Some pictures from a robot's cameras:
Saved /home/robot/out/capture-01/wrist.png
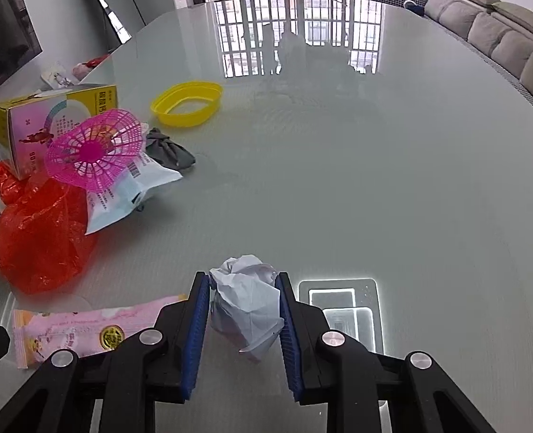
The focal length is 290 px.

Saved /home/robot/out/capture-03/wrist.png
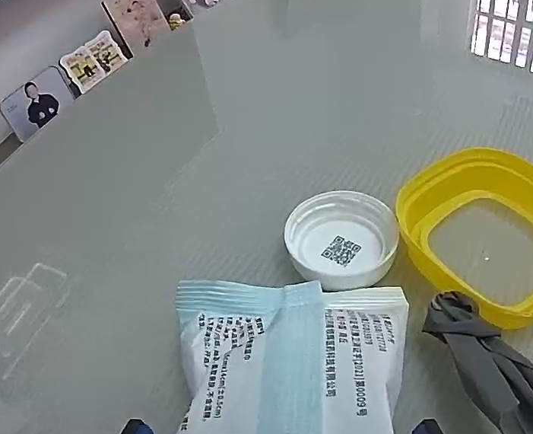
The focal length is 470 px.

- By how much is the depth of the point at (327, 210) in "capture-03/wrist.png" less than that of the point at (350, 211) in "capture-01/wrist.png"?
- 3.2 centimetres.
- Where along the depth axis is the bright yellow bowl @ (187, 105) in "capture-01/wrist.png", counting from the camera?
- 31.0 centimetres.
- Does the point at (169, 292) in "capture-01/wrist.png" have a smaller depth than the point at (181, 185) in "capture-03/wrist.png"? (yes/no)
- Yes.
